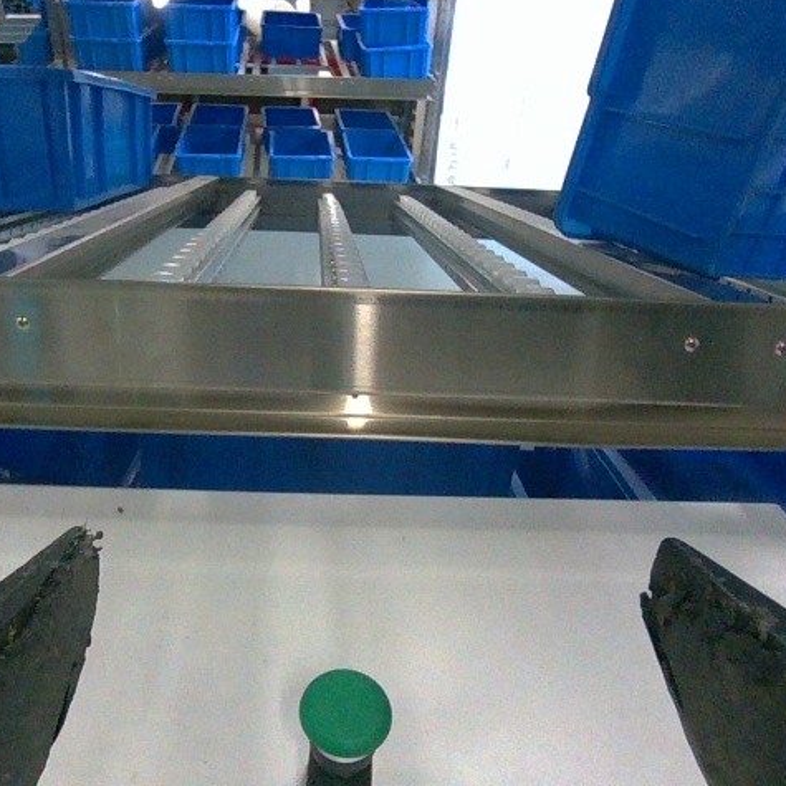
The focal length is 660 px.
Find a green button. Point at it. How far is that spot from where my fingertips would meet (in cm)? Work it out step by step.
Where the fingertips would meet: pixel (367, 551), depth ≈ 10.1 cm
Green button: pixel (346, 714), depth ≈ 26.8 cm
Ahead = object depth − fingertip depth = 26.8 − 10.1 = 16.7 cm
Right of the fingertips ≈ 0.7 cm
Down from the fingertips ≈ 10.4 cm
Total distance = √(ahead² + right² + down²) = √(16.7² + 0.7² + 10.4²) = 19.7 cm
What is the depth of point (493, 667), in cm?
37.7
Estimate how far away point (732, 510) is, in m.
0.52
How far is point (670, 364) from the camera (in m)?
0.41
